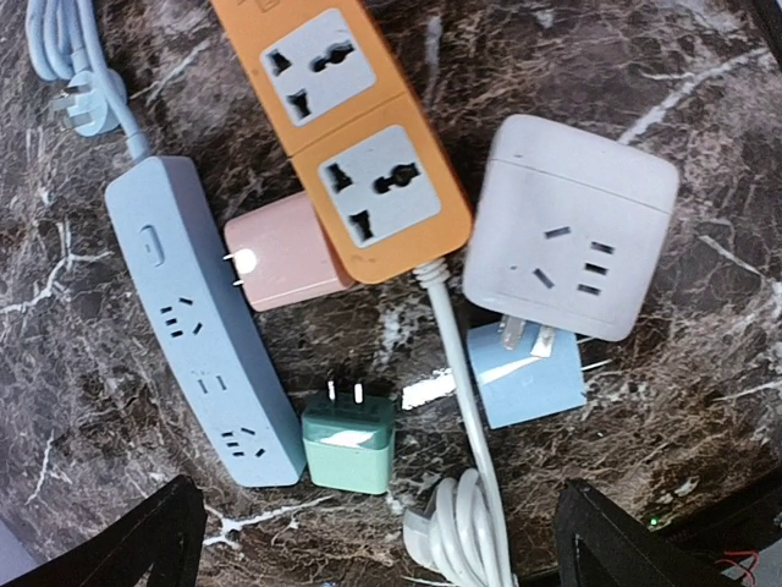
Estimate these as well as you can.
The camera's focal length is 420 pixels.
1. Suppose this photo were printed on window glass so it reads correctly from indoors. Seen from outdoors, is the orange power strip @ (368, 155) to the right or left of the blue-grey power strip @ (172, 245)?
Left.
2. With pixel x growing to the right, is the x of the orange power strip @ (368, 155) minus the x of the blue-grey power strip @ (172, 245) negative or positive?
Positive.
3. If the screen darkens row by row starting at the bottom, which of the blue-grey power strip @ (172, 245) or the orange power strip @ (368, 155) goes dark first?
The blue-grey power strip.
